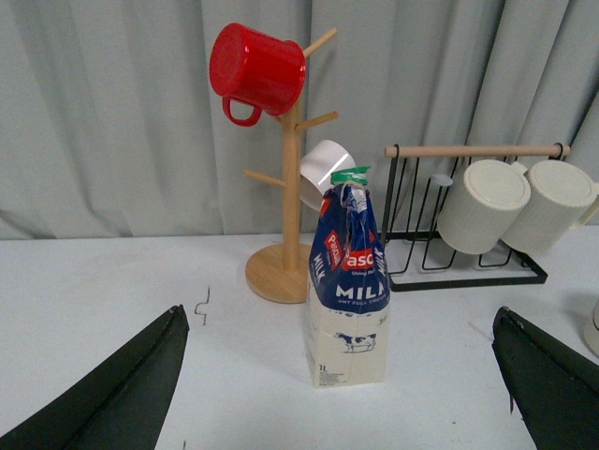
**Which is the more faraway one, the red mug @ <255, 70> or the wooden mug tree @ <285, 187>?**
The wooden mug tree.

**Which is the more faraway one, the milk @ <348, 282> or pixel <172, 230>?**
Pixel <172, 230>.

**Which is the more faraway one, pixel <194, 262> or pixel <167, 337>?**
Pixel <194, 262>.

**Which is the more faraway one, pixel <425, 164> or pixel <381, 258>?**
Pixel <425, 164>.

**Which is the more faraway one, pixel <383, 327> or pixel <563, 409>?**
Pixel <383, 327>.

